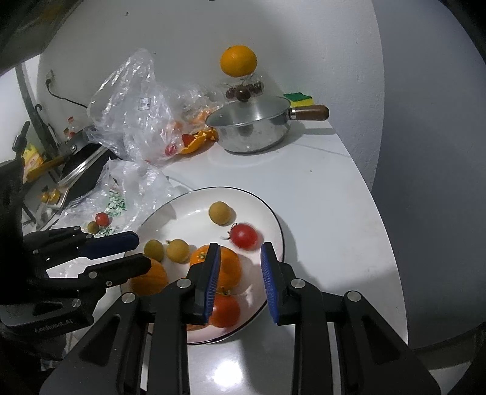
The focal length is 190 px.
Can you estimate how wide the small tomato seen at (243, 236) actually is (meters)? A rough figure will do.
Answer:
The true width of the small tomato seen at (243, 236) is 0.03 m.
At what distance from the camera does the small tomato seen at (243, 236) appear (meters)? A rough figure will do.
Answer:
Along the camera's viewing axis, the small tomato seen at (243, 236) is 0.17 m out.
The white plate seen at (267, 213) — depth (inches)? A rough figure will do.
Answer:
The white plate seen at (267, 213) has a depth from the camera of 7 in.
